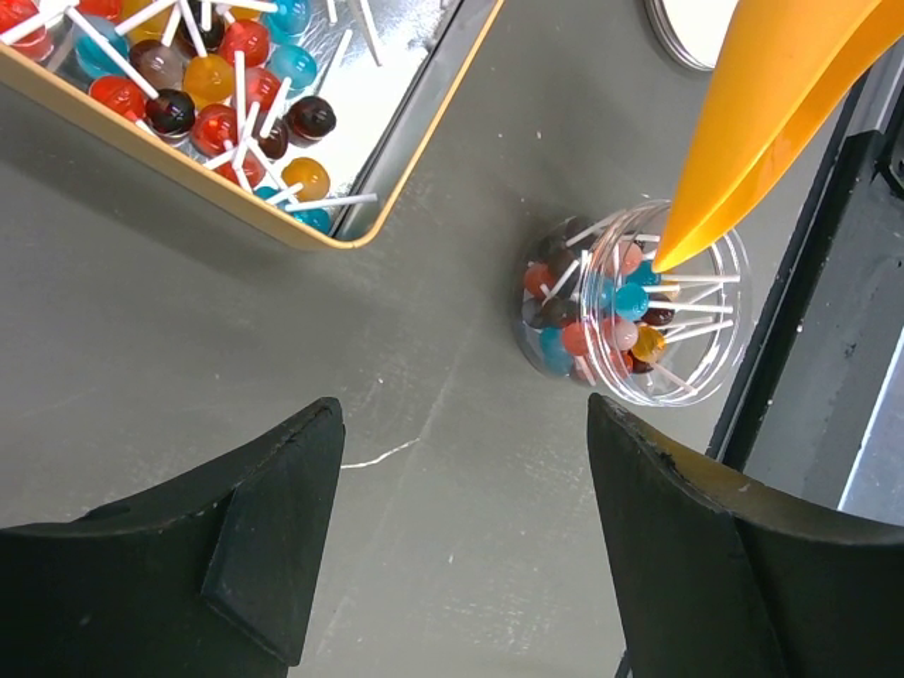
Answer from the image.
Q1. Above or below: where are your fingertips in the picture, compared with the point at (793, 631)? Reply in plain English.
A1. The fingertips appear above the point at (793, 631) in the picture.

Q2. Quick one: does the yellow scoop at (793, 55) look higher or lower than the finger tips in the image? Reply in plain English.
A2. The yellow scoop at (793, 55) is higher in the image.

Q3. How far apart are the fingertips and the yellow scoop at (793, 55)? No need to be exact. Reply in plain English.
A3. 13 cm away.

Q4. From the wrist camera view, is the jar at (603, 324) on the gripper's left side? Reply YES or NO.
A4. NO.

